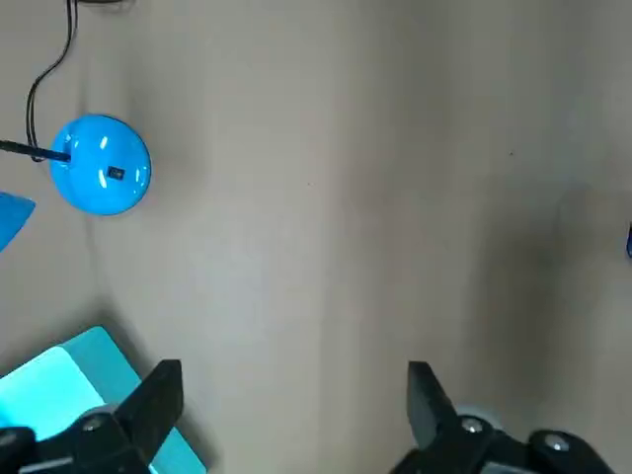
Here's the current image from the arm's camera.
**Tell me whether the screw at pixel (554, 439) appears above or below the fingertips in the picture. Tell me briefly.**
The screw at pixel (554, 439) appears below the fingertips in the picture.

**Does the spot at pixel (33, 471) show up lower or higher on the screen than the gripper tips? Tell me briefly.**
In the image, the spot at pixel (33, 471) appears lower than the gripper tips.

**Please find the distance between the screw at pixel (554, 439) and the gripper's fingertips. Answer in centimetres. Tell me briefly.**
Looks like 9.2 centimeters.

